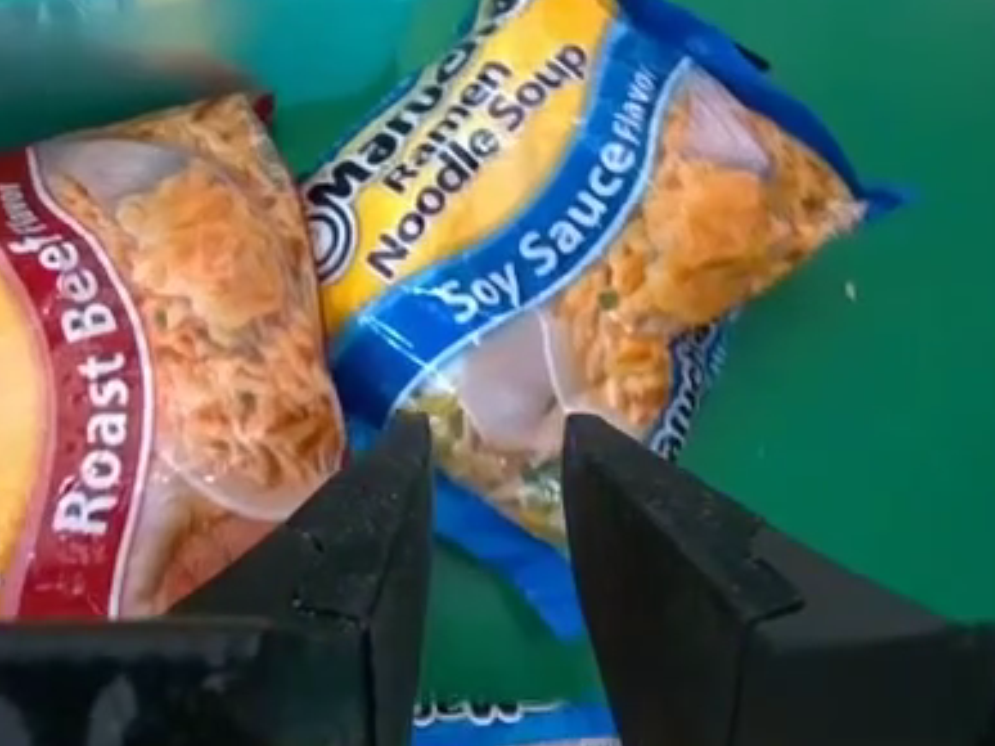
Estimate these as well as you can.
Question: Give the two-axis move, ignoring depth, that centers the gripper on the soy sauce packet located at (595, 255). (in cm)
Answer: right 2.6; up 0.4

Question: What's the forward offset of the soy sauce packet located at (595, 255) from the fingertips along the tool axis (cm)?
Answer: 7.6

